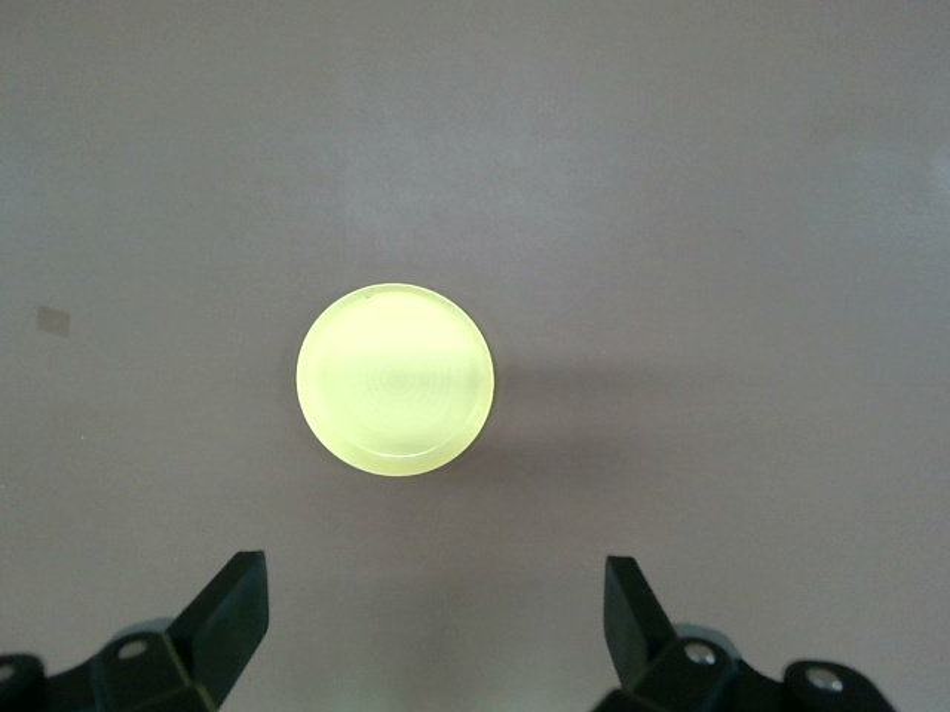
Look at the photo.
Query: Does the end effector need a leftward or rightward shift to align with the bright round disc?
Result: left
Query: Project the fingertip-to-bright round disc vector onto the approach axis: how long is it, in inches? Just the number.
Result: 15.5
